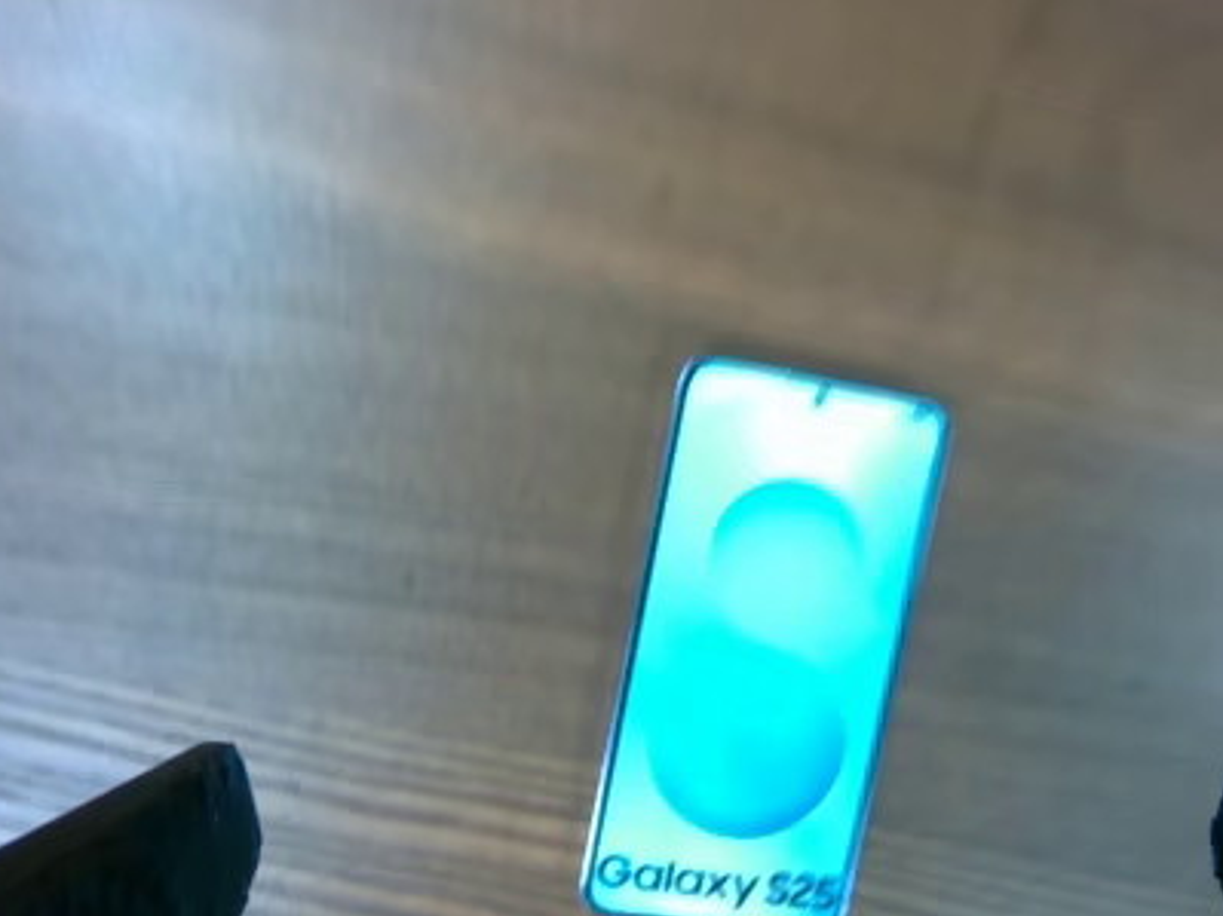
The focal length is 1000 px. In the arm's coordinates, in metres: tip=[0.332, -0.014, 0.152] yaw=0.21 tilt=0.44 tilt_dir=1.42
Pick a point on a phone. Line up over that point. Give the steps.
Phone: pixel (807, 454)
Going straight down, the gripper lands at: (634, 540)
Error right in the picture: about 0.045 m
Error up in the picture: about 0.022 m
Picture right, in the arm's axes = (cos(yaw), sin(yaw)) = (cos(0.21), sin(0.21)) = (0.978, 0.208)
Picture up, in the arm's axes = (-sin(yaw), cos(yaw)) = (-0.208, 0.978)
Move = error right * picture right + error up * picture up = 0.045 * (0.978, 0.208) + 0.022 * (-0.208, 0.978) = (0.039, 0.031) m
New position = tip + move = (0.332, -0.014) + (0.039, 0.031) = (0.371, 0.017) m
Length of the move = sqrt(0.039^2 + 0.031^2) = 0.050 m
Already lined up (within 0.02 m)? 0.050 >= 0.02, so no
